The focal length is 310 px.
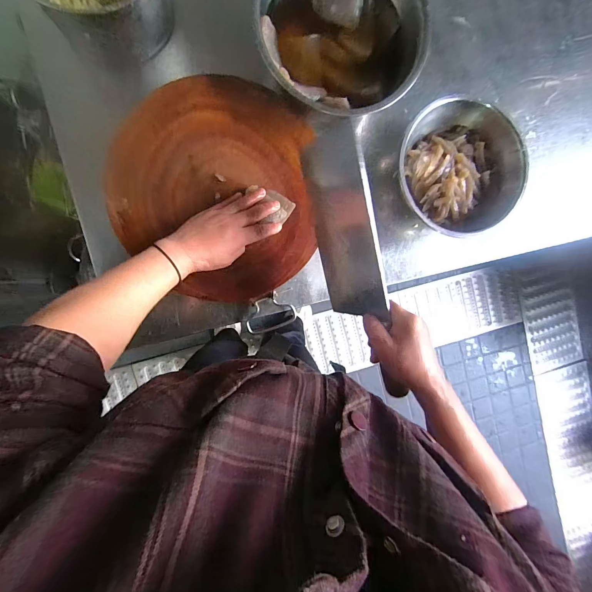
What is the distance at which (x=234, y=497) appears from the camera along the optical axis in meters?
0.165

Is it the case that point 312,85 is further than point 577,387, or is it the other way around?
point 577,387

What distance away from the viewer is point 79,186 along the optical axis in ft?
1.655

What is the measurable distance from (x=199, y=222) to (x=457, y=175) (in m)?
0.421

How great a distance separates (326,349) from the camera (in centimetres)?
145.4

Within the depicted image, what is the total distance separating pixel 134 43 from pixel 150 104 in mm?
87

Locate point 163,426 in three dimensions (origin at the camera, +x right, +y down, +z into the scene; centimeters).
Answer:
(-7.9, 7.7, 18.2)

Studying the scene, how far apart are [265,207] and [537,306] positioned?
5.962 ft

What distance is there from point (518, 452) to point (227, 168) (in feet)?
7.234

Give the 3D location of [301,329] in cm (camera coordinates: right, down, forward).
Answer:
(2.4, 14.1, 130.2)

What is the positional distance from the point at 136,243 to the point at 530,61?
0.785 m

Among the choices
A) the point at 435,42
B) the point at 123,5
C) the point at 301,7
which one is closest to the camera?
the point at 123,5

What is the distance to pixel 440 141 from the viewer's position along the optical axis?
0.522 metres

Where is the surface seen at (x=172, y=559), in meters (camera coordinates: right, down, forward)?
(-0.054, 0.115, 0.134)

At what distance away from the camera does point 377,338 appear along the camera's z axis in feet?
1.237

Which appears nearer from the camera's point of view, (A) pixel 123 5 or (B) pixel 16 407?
(B) pixel 16 407

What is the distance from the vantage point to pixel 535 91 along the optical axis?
0.587m

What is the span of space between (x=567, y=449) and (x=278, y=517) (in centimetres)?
253.5

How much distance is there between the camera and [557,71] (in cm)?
58.4

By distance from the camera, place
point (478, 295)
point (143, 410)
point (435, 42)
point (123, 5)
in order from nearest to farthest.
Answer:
point (143, 410) < point (123, 5) < point (435, 42) < point (478, 295)

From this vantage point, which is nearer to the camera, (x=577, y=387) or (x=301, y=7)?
(x=301, y=7)

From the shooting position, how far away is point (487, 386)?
175.4 centimetres

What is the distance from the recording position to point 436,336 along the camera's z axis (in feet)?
5.649
